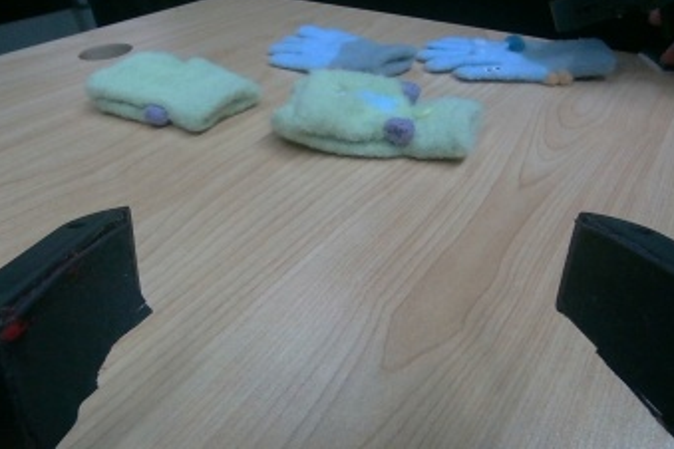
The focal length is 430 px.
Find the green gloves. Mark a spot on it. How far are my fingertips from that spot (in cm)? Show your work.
Where the fingertips would meet: at (345, 239), depth ≈ 11.4 cm
Green gloves: at (175, 90), depth ≈ 28.5 cm
Ahead = object depth − fingertip depth = 28.5 − 11.4 = 17.1 cm
Right of the fingertips ≈ -9.7 cm
Down from the fingertips ≈ -8.7 cm
Total distance = √(ahead² + right² + down²) = √(17.1² + (-9.7)² + (-8.7)²) = 21.5 cm
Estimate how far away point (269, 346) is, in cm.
14.9
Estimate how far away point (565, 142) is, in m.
0.249
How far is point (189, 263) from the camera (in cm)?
18.2
